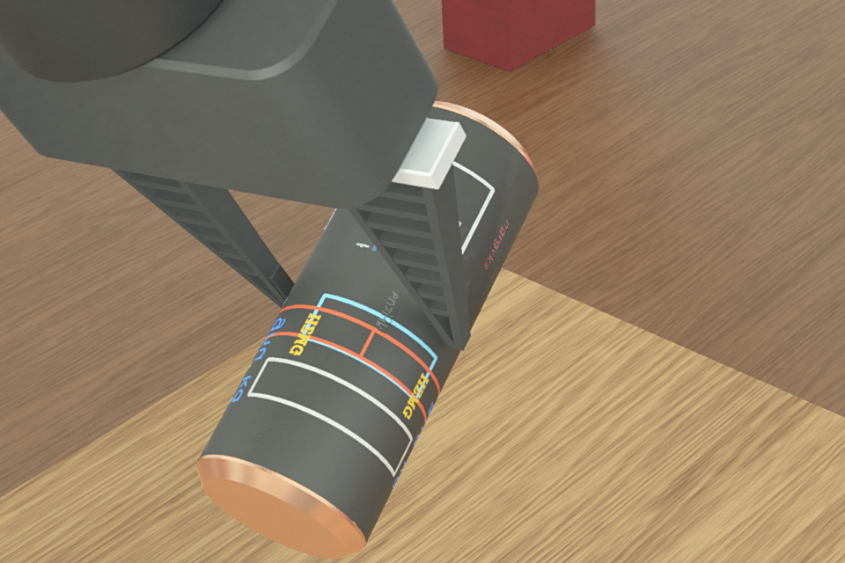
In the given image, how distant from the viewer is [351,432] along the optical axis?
47.3cm

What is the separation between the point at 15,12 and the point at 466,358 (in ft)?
2.144

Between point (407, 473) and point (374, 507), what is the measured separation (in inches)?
17.22

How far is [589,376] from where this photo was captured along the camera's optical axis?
0.982 meters

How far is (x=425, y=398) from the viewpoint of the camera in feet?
1.617

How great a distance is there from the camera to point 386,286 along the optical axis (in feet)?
1.604

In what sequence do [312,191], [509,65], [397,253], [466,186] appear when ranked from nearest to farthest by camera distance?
1. [312,191]
2. [397,253]
3. [466,186]
4. [509,65]

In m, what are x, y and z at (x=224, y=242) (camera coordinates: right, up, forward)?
(-0.058, 0.011, 0.500)

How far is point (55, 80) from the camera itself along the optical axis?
1.264 feet

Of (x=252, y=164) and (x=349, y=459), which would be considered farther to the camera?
(x=349, y=459)

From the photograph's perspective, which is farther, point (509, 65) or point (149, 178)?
point (509, 65)

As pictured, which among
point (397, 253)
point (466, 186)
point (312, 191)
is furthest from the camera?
point (466, 186)

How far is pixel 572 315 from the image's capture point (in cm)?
103.4

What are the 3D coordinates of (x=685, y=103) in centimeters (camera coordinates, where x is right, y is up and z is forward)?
(47.1, 32.0, 309.0)

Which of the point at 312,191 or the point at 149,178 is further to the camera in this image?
the point at 149,178

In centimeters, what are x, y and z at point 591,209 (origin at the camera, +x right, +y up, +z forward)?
(27.3, 11.6, 279.1)

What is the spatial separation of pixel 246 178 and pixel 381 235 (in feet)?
0.174

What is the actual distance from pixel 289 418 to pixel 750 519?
456mm

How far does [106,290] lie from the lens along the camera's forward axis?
2.655 meters

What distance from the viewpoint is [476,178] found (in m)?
0.508

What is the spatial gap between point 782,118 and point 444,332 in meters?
2.629

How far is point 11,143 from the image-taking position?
3.083 meters
